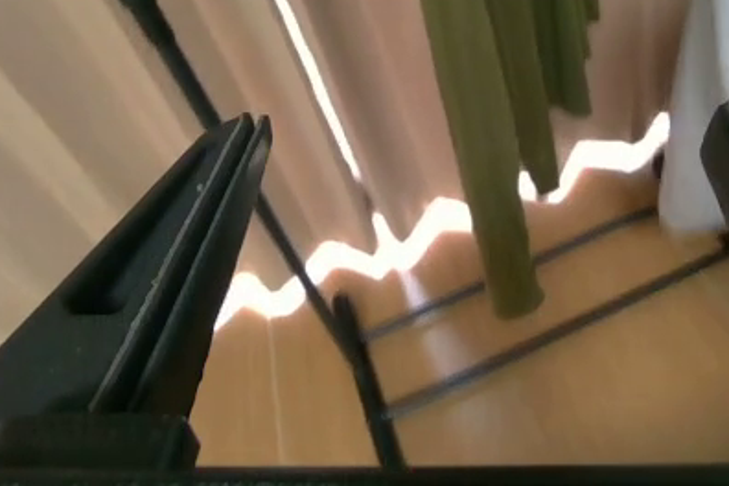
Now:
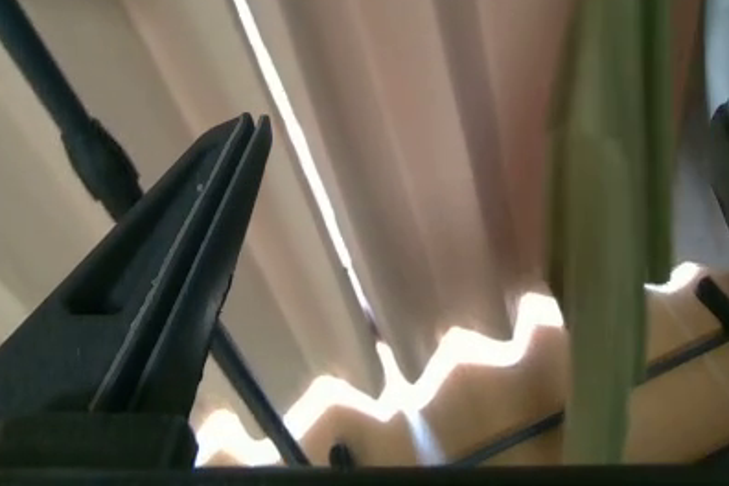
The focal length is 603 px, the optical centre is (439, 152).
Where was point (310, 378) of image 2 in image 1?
[316, 243]
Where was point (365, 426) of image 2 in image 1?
[363, 283]
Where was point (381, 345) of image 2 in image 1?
[375, 213]
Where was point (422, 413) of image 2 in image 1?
[411, 271]
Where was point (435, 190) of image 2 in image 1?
[409, 66]
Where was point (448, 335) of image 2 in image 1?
[433, 204]
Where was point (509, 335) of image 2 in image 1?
hidden
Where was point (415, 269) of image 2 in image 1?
[398, 142]
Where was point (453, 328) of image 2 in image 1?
[438, 198]
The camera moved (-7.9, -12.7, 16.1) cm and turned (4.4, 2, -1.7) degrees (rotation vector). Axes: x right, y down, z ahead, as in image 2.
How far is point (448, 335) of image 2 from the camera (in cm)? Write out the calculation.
Same point in image 1: (433, 204)
Lens distortion: small
Corrected for the turn = (433, 204) rotated by (-4.4, -2, 1.7) degrees = (410, 251)
Disparity in y = 251 - 335 = -84 px
Pixels from centre = 251 - 152 = 99 px
Depth = (focal length * move down - pixels from centre * move ahead) / disparity = (603 * (-12.7) - 99 * 16.1) / (-84) = (-7658.1 - 1593.9) / (-84) = -9252 / (-84) = 110.1 cm
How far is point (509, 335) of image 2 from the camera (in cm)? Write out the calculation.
Same point in image 1: hidden, so can't triangulate
Estimated depth: about 114.4 cm
